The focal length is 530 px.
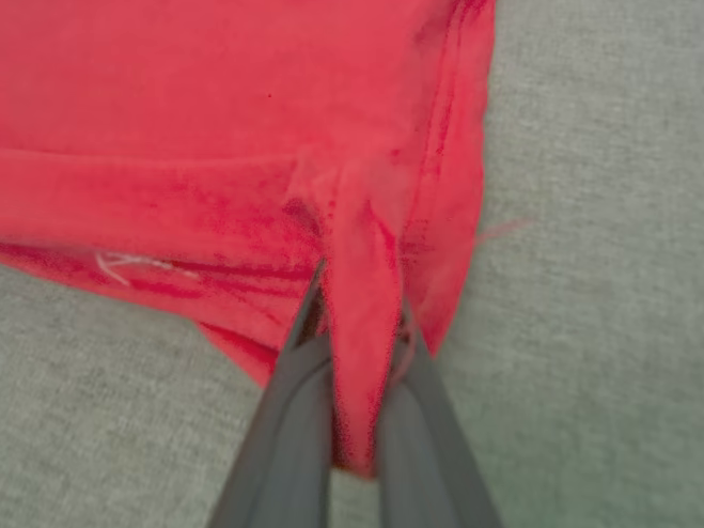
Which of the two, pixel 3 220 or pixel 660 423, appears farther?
pixel 3 220

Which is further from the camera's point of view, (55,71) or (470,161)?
(55,71)

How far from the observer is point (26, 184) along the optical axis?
142mm

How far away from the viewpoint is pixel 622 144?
0.146 metres

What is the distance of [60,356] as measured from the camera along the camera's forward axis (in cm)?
12.2

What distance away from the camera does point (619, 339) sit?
118 mm

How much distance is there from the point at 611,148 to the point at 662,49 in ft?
0.172

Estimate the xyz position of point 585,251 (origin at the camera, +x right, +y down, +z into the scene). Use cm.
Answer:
(5.8, -0.3, 12.9)

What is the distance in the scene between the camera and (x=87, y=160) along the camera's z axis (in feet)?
0.464

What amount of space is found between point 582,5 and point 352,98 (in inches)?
3.91

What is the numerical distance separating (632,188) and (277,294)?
0.098m

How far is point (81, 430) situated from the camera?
11.4cm

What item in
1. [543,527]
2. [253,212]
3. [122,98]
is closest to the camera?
[543,527]

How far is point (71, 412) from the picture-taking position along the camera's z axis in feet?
0.380

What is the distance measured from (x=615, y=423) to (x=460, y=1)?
140 millimetres

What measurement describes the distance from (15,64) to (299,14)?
3.95 inches

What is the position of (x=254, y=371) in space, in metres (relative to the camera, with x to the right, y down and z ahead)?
(-0.022, 0.024, 0.116)

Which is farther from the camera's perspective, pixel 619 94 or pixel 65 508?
pixel 619 94

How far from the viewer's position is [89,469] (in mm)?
110

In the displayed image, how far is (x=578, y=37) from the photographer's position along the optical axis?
0.171m

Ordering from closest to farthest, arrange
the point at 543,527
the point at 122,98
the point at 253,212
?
the point at 543,527 < the point at 253,212 < the point at 122,98

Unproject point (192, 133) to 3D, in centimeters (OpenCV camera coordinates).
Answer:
(-4.7, -3.9, 15.1)

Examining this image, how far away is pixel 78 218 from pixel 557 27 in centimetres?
16.3
